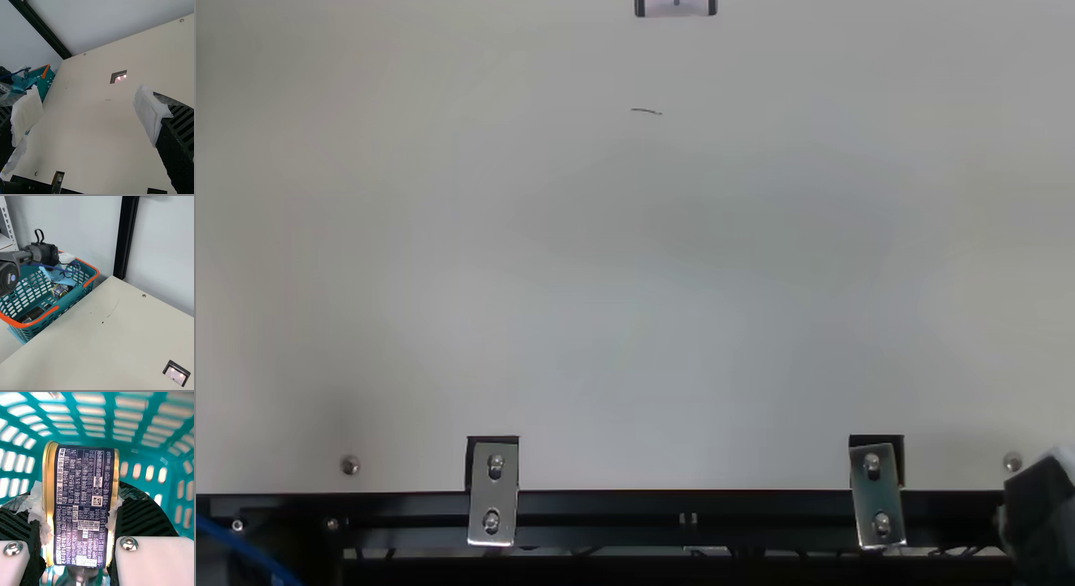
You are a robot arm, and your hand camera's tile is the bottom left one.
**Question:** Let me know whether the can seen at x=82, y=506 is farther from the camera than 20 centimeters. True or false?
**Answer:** false

